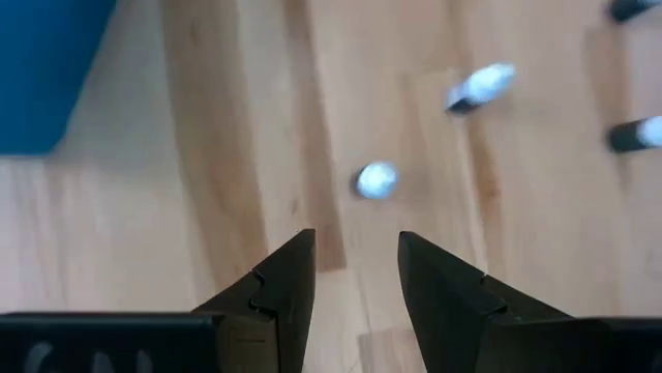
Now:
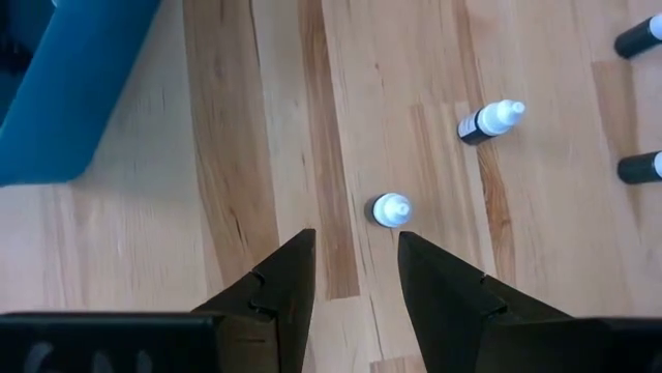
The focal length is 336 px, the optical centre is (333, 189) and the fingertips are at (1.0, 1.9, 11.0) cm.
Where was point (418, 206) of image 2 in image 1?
[404, 178]
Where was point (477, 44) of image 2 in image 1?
[466, 9]
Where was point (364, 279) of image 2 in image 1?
[351, 251]
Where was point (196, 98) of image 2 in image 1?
[172, 66]
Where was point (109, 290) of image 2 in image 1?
[88, 271]
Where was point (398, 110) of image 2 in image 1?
[385, 78]
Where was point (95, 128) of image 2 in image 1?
[68, 94]
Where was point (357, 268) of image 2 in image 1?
[343, 241]
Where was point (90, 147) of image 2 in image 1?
[64, 115]
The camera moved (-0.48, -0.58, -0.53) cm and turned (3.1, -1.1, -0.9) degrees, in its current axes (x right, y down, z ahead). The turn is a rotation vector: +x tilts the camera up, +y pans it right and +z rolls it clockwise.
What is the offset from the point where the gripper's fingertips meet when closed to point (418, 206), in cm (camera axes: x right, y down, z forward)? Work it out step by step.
Match in image 1: (404, 178)
Lens distortion: small
With the camera's turn undone = (404, 178) rotated by (-3.1, 1.1, 0.9) degrees = (411, 197)
Disparity in y = 197 - 206 = -9 px, too small to triangulate
Depth by eye ≈ 20.8 cm
Right of the camera = (x - centre x) · depth / focal length = (418 - 333) · 20.8 / 336 = 5.3 cm
Down from the camera = (y - centre y) · depth / focal length = (206 - 189) · 20.8 / 336 = 1.1 cm
Offset = (right, down, depth) - fingertips = (5.3, 1.1, 20.8) - (1.0, 1.9, 11.0) = (4.3, -0.8, 9.8) cm
Between the fingers? no
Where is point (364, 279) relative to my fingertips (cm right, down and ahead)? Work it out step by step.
Match in image 1: (351, 251)
Lens distortion: small
With the camera's turn undone = (351, 251) rotated by (-3.1, 1.1, 0.9) degrees = (357, 270)
Disparity in y = 270 - 279 = -9 px, too small to triangulate
Depth by eye ≈ 20.1 cm
Right of the camera = (x - centre x) · depth / focal length = (364 - 333) · 20.1 / 336 = 1.9 cm
Down from the camera = (y - centre y) · depth / focal length = (279 - 189) · 20.1 / 336 = 5.4 cm
Offset = (right, down, depth) - fingertips = (1.9, 5.4, 20.1) - (1.0, 1.9, 11.0) = (0.9, 3.5, 9.1) cm
Between the fingers? no
